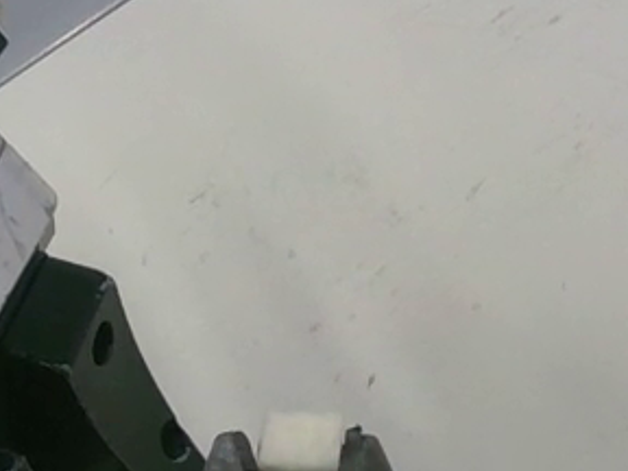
Distance of the surface at 520,417 from the lens? Roughly is fine.
=> About 315 mm
is the camera less than 220 mm away from the surface at 40,430
True or false?
=> True
Tell me how far it is between the surface at 40,430 and the surface at 192,304. Roughly is fine.
=> About 236 mm
If I'm looking through this camera, how far away is the surface at 435,44? Roughly is fine.
=> About 421 mm
Please estimate how far the surface at 192,51 lies from the surface at 520,417. Roughly is fine.
=> About 252 mm
What depth would a depth sensor at the camera report for the surface at 158,288? Roughly is fine.
=> About 397 mm
Is the surface at 192,51 farther from the camera than the surface at 192,304, or is it the other way around?
=> The surface at 192,51
